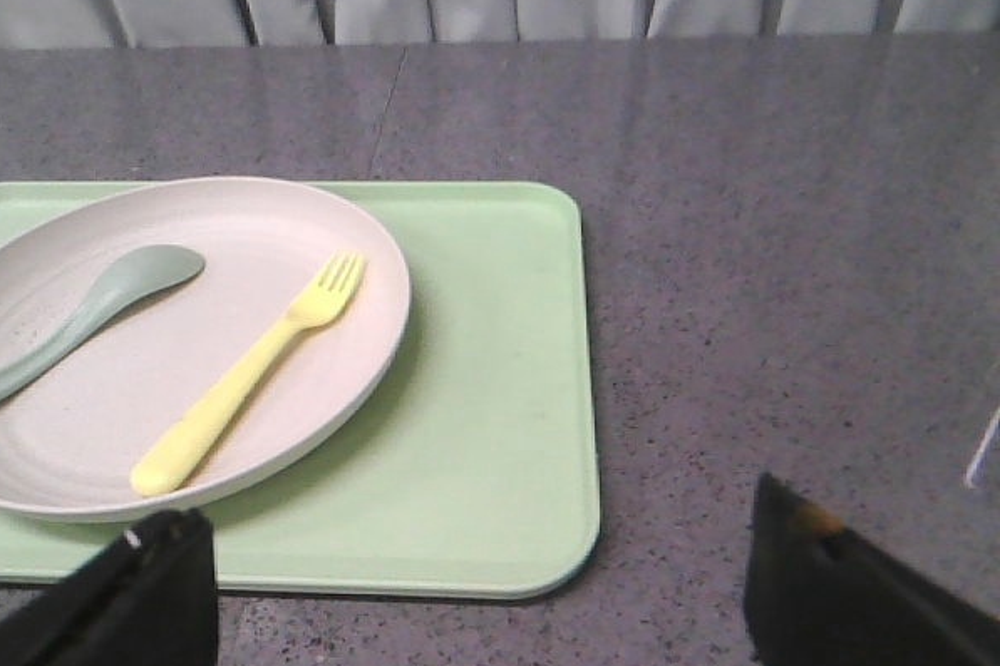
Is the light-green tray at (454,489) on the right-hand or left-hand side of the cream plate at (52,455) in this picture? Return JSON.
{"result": "right"}

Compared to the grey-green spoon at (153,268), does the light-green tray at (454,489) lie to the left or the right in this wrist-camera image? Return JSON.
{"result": "right"}

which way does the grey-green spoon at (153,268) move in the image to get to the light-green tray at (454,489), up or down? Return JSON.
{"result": "down"}

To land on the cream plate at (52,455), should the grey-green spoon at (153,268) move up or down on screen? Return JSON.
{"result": "down"}

